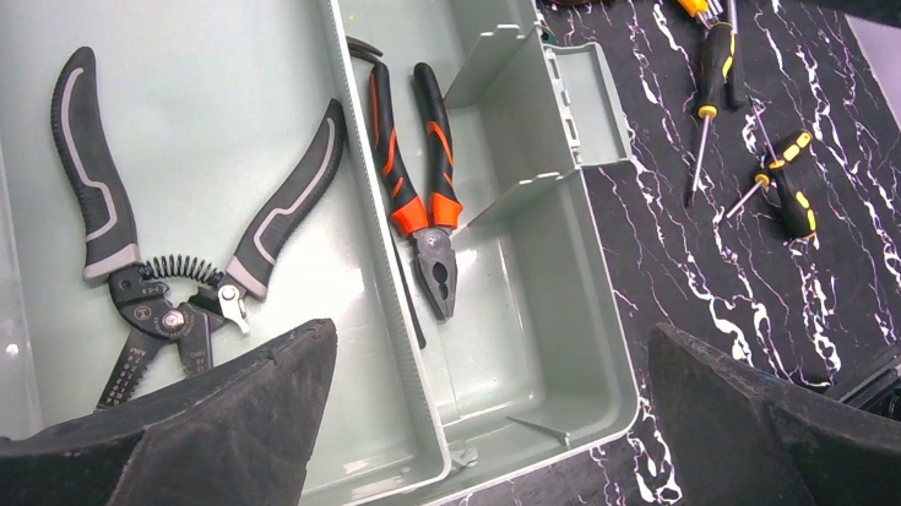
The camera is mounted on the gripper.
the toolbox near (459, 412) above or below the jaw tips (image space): below
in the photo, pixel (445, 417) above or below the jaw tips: below
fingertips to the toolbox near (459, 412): 0.251 metres
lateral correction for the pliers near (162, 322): left
